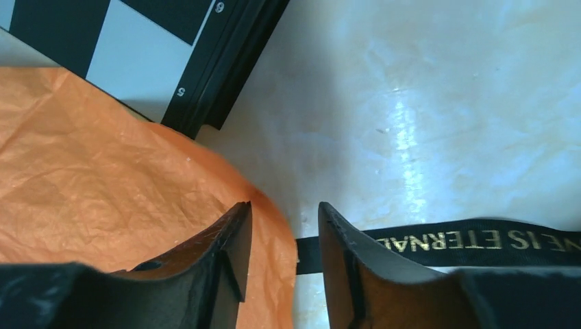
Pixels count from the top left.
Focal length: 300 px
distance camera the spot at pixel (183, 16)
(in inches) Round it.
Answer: 4 inches
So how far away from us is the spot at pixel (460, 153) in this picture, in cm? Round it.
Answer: 15 centimetres
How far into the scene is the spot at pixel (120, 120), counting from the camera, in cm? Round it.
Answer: 16 centimetres
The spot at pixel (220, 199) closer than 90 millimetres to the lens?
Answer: no
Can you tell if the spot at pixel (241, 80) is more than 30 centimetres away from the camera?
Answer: no
